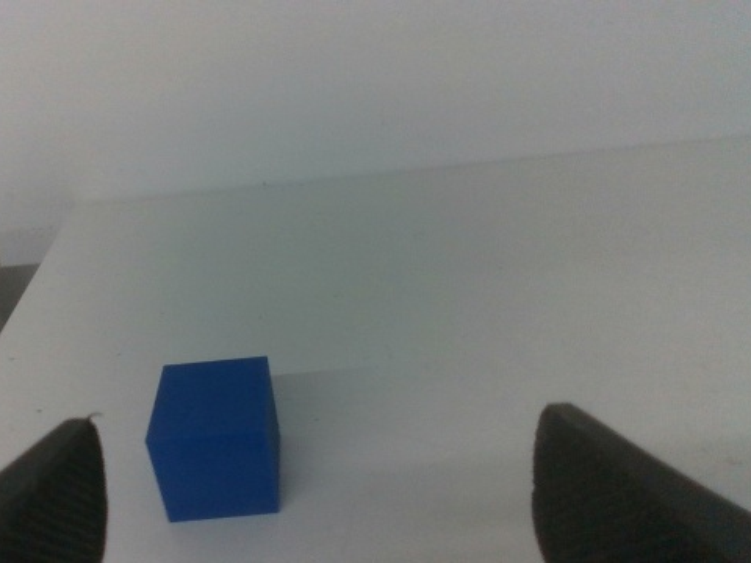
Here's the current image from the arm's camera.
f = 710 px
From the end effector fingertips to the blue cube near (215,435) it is 17.4 centimetres.
